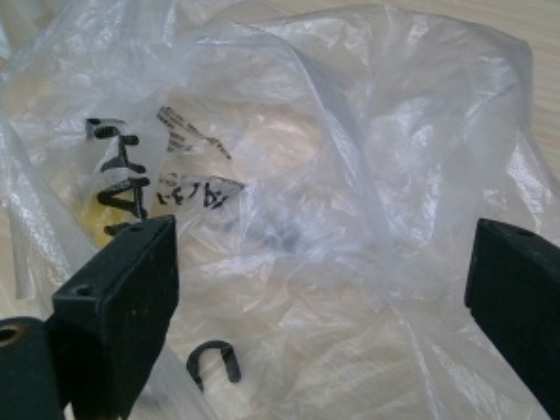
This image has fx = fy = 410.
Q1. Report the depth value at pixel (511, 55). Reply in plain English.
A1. From the lens, pixel (511, 55) is about 207 millimeters away.

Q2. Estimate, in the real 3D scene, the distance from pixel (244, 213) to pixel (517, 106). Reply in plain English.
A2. The distance from pixel (244, 213) to pixel (517, 106) is 141 millimeters.

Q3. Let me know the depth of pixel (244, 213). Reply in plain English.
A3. In camera coordinates, pixel (244, 213) has a depth of 223 millimeters.

